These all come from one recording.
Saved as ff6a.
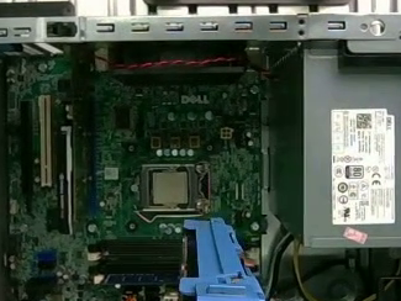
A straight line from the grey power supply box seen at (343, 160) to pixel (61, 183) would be 8.7 in long.
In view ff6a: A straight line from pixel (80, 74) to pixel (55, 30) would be 5.0 in long.
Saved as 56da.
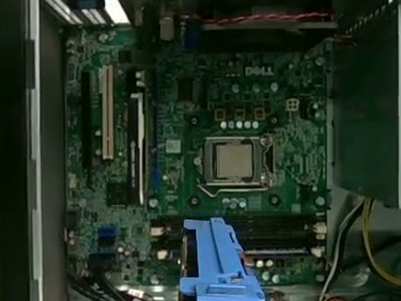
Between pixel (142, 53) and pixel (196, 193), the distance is 5.5 in.
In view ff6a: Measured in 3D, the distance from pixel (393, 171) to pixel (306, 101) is 2.9 in.
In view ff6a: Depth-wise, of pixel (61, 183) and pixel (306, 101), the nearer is pixel (306, 101).
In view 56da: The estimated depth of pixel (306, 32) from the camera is 13.1 in.
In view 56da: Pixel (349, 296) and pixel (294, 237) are 3.1 in apart.
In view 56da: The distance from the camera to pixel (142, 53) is 17.8 in.
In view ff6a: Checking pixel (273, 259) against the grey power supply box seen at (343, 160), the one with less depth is the grey power supply box seen at (343, 160).
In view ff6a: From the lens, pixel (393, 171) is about 13.0 in away.
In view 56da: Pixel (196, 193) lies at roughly 18.0 in from the camera.
